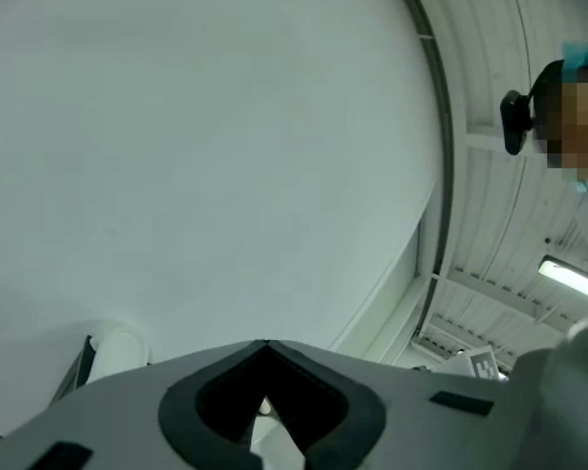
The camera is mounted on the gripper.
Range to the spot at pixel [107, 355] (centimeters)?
18.1 cm
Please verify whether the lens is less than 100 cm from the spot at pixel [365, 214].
Yes
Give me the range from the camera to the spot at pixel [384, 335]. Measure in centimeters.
197.8 cm
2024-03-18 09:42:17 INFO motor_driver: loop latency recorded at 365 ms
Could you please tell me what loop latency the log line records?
365 ms
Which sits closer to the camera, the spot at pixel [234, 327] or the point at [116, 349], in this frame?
The point at [116, 349]
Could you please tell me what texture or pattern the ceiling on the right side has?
Parallel ridges or grooves
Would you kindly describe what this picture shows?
A close view past a grey and black gripper shows a large plain pale surface, with a white ceiling, a lit lamp and part of a person's pixelated head on the right.
